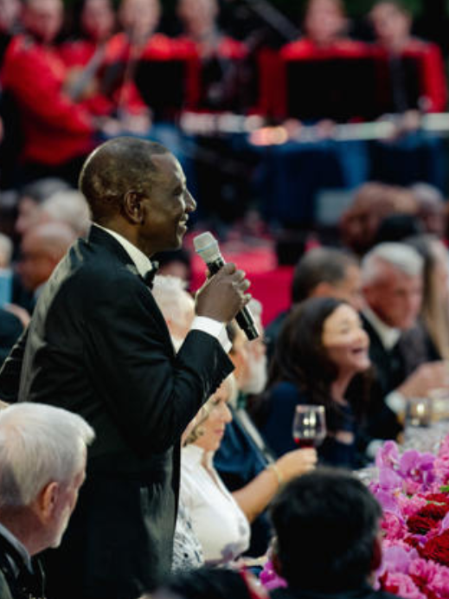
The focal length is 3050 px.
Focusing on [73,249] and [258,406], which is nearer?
[73,249]

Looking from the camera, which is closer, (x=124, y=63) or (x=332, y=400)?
(x=332, y=400)

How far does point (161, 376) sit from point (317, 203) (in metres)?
15.3

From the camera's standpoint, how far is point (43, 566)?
251 inches

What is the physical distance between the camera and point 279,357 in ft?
32.1

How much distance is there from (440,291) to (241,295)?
307 inches

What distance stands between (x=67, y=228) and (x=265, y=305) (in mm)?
5459

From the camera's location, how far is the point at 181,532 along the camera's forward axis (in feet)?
23.5

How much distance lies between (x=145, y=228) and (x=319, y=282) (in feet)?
16.2

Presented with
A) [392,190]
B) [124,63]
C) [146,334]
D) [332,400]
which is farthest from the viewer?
[124,63]

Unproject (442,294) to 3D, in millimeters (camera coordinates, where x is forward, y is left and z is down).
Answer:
(13937, -996, -22)

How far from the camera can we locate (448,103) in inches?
1088

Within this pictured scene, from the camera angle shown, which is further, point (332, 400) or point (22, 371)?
point (332, 400)

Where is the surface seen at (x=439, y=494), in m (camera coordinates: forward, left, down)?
(6.52, -0.46, 0.42)

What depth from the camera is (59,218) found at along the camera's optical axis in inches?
492

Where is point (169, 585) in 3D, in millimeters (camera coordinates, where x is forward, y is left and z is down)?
(4347, 79, 407)

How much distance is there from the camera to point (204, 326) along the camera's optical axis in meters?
6.14

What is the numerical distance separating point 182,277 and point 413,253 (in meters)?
0.96

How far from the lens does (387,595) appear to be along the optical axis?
4809 millimetres

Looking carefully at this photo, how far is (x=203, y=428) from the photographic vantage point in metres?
7.81

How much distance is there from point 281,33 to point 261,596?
742 inches

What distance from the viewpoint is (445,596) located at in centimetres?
540

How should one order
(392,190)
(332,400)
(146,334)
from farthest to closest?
(392,190) > (332,400) > (146,334)
